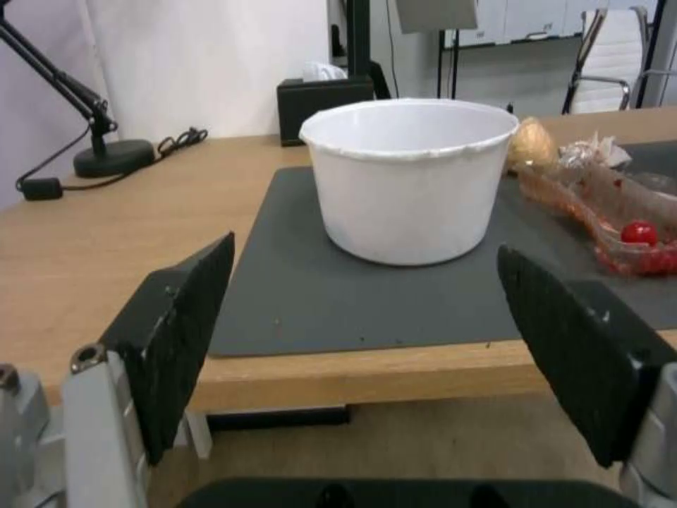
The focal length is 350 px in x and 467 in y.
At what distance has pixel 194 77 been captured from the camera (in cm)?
80.9

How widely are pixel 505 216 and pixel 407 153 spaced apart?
0.202 meters

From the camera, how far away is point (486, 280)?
0.314 meters

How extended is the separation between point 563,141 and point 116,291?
753 millimetres

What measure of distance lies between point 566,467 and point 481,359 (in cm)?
106.5

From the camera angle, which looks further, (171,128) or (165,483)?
(165,483)

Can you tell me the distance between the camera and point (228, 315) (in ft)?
0.979

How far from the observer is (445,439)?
110.5 cm

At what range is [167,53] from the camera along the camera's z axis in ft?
2.604

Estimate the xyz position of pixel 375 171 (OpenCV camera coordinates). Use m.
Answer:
(0.032, -0.052, 0.292)

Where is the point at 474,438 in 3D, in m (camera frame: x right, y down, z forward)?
(0.444, 0.451, 1.103)

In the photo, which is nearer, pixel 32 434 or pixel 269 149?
pixel 32 434

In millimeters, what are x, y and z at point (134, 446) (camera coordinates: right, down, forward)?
(-43, 31, 72)

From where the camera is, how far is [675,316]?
26.4 cm

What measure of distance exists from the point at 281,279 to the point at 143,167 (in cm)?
50.5

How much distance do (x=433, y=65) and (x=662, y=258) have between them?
292.2cm

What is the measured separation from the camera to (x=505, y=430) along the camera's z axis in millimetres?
1118

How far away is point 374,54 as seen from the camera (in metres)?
2.830

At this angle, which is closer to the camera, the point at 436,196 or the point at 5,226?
the point at 436,196

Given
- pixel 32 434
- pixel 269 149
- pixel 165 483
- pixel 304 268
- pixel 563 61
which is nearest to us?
pixel 32 434

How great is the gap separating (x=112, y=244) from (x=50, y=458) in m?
0.423

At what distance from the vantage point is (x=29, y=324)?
30.7 cm

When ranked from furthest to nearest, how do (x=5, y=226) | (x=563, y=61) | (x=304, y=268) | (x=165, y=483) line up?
(x=563, y=61) → (x=165, y=483) → (x=5, y=226) → (x=304, y=268)
